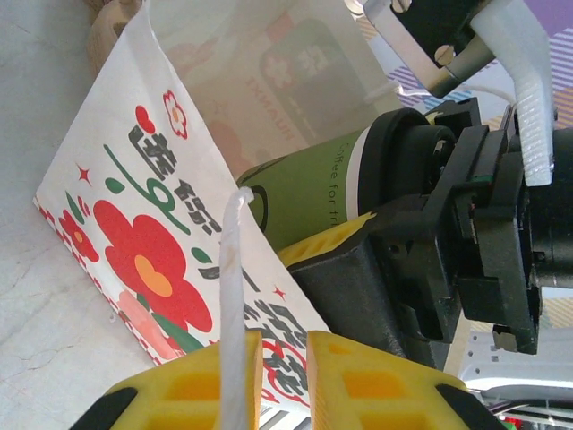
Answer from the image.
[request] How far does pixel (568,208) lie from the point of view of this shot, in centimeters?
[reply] 10.3 cm
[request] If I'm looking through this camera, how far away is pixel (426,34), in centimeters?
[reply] 10.3 cm
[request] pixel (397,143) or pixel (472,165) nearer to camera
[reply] Pixel (472,165)
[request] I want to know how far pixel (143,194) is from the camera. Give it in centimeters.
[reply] 16.2 cm
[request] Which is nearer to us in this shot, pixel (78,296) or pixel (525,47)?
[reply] Pixel (525,47)
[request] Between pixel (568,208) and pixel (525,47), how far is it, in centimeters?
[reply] 4.8 cm
